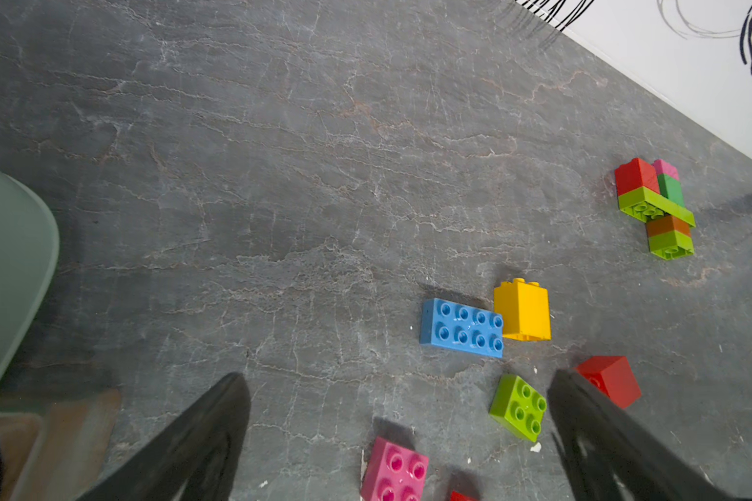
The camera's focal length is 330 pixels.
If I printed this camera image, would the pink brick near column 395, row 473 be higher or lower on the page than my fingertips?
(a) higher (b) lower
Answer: b
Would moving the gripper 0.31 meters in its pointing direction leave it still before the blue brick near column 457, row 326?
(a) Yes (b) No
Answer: b
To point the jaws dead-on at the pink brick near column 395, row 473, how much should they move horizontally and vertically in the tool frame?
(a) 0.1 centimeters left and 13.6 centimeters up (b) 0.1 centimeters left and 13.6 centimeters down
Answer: b
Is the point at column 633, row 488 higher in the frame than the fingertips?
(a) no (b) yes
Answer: a
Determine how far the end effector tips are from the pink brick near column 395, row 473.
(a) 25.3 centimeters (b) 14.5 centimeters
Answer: b
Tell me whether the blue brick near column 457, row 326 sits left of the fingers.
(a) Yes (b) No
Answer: b
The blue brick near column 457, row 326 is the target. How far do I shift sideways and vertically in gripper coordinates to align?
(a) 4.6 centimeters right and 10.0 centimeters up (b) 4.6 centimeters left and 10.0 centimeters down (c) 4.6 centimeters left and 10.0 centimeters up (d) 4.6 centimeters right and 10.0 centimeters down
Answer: d
